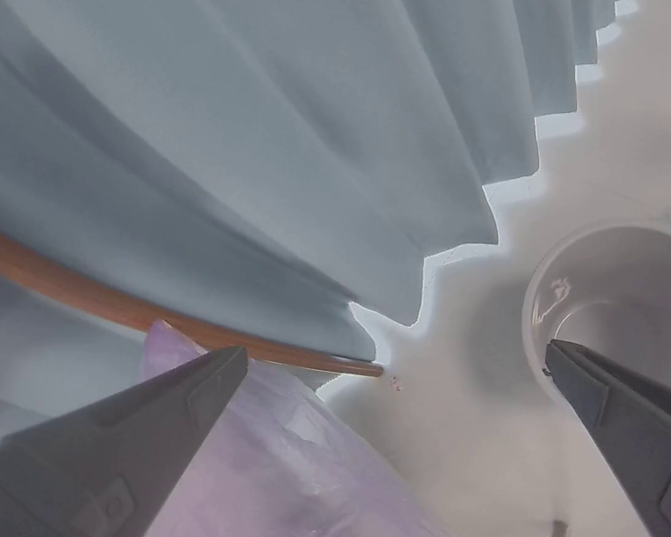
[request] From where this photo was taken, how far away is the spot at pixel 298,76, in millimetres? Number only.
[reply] 259
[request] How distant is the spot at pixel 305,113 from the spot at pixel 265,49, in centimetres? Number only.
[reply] 7.4
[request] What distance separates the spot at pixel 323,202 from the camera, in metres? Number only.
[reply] 0.335
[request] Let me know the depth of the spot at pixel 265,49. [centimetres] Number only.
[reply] 23.5
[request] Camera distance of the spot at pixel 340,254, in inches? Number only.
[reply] 14.2
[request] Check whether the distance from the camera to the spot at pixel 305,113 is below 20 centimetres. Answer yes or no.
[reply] No
